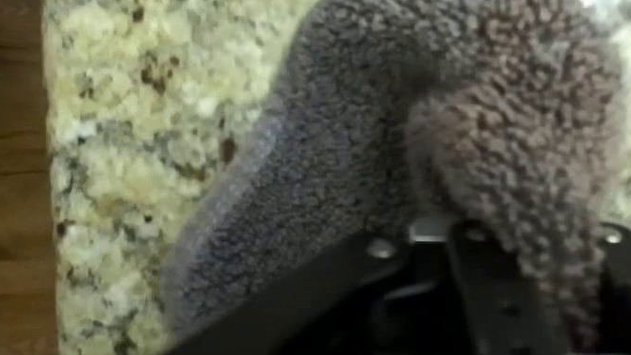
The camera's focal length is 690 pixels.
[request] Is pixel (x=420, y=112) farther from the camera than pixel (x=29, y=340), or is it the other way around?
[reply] Pixel (x=29, y=340), it's more distant.
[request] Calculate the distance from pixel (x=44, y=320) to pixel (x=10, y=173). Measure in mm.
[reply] That's roughly 239 mm.
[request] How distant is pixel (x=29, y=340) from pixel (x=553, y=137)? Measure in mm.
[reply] 1189 mm or so.
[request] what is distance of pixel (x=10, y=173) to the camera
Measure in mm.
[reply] I'd say 1125 mm.
